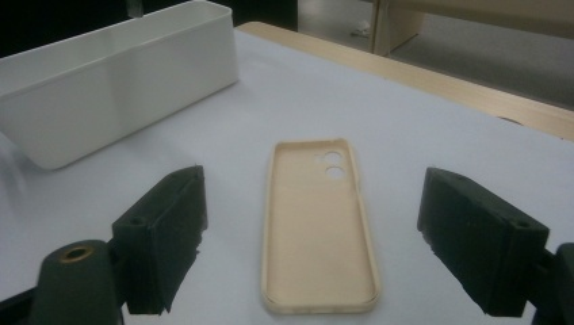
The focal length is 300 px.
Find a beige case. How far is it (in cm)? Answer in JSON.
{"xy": [320, 275], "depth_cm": 21.2}
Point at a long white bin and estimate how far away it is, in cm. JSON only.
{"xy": [94, 84], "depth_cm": 29.7}
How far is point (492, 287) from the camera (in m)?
0.070
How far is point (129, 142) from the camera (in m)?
0.344
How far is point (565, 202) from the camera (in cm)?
23.5
